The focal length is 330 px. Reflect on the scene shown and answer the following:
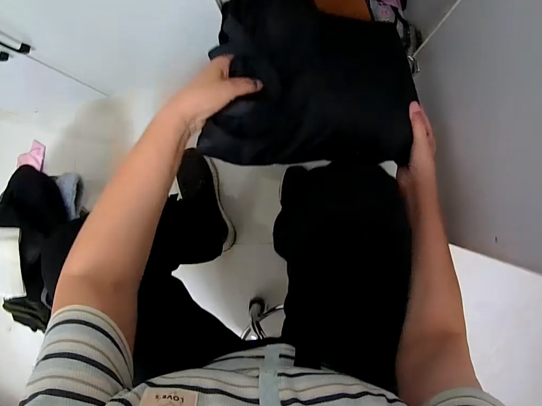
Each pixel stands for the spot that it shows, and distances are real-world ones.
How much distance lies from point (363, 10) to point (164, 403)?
69.2cm

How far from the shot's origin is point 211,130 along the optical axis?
14.69 inches

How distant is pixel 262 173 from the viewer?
1163 millimetres

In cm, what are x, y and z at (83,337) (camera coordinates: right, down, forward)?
(-14.9, 11.2, 21.9)

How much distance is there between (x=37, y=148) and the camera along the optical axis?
79.5 centimetres

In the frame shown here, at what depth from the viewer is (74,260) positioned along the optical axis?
0.277 meters

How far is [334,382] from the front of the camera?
0.245m

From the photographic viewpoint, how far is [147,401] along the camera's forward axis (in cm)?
20.2

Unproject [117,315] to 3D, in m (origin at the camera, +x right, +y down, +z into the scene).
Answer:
(-0.145, 0.110, 0.279)

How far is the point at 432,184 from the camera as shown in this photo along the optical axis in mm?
397

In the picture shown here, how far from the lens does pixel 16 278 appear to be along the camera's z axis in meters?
0.405

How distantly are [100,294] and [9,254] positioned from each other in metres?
0.286

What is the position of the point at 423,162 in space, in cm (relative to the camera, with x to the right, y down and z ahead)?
(20.2, -5.0, 40.1)

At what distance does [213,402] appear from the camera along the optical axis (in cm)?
22.1
